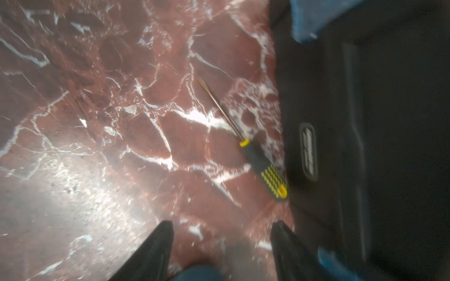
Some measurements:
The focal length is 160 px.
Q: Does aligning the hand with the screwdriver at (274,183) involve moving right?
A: yep
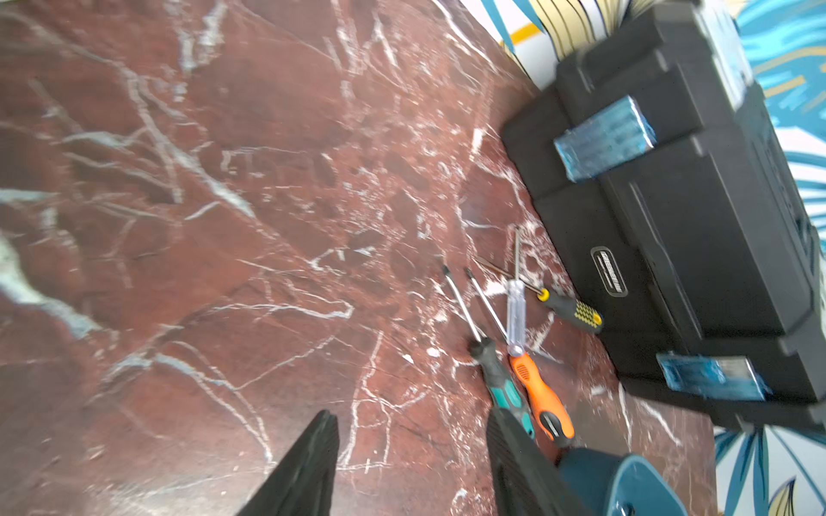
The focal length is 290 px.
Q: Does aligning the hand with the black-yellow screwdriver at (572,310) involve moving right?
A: yep
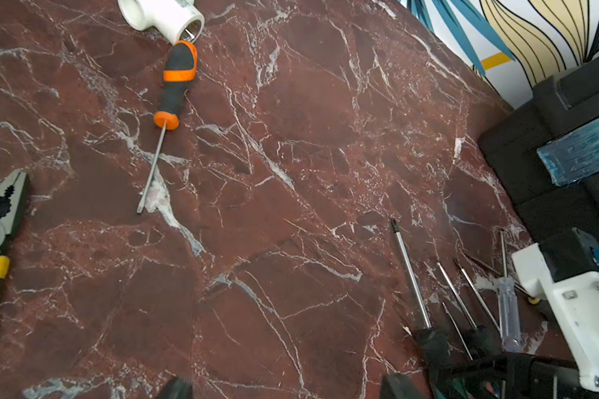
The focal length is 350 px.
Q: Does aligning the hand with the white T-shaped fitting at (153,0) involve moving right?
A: nope
